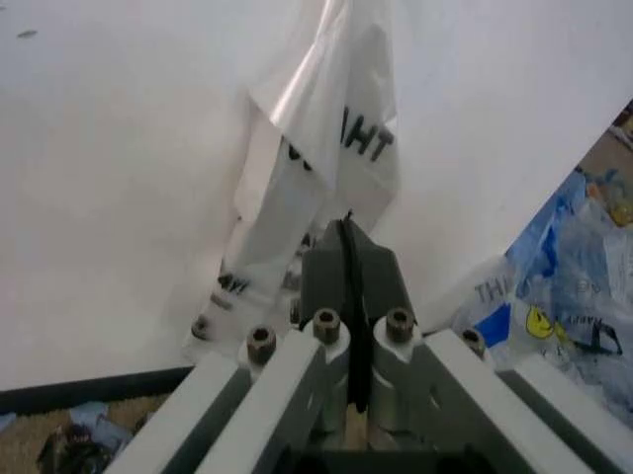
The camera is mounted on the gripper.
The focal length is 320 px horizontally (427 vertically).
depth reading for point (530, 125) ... 17.8in
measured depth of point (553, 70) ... 16.0in
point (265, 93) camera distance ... 11.4in
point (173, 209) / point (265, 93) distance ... 5.9in
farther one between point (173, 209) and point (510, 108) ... point (510, 108)
